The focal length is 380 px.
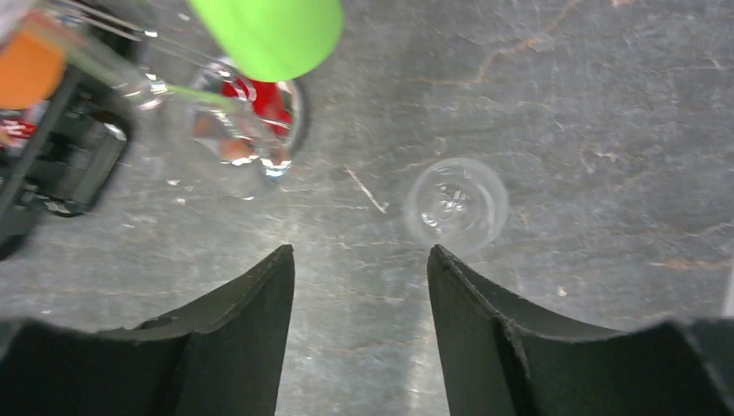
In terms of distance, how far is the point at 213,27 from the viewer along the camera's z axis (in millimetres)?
197

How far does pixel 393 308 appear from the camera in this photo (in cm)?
40.4

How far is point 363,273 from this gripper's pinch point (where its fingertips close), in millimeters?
266

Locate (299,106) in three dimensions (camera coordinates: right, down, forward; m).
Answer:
(-0.073, -0.115, 0.417)

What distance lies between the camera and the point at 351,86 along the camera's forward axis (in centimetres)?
42.3

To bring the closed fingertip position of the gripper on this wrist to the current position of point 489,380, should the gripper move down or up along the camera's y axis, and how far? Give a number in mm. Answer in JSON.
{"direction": "down", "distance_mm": 18}

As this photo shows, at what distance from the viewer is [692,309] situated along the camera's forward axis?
0.369 meters

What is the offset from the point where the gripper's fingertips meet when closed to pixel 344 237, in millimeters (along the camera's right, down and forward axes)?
(-22, 15, 265)

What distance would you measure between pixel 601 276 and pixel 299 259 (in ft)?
1.045

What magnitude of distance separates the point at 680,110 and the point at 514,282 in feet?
0.799

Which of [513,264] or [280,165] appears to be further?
[280,165]

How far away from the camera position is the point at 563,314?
0.383m

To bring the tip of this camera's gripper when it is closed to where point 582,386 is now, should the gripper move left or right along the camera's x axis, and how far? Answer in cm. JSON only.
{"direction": "right", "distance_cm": 3.1}

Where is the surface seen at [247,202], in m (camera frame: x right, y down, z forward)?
(-0.135, -0.008, 0.431)

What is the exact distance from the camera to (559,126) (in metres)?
0.393

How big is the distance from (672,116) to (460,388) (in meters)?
0.428

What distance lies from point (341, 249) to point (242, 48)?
0.825 ft

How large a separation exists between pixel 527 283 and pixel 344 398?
23.1 centimetres

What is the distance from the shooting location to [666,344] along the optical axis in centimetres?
3.6

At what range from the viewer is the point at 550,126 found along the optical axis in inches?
15.53

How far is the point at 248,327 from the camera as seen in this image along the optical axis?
3.44 inches

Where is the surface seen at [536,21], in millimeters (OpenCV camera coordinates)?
(185, -203, 402)

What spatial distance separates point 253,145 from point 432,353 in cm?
29.9

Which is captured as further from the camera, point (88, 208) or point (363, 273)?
point (88, 208)
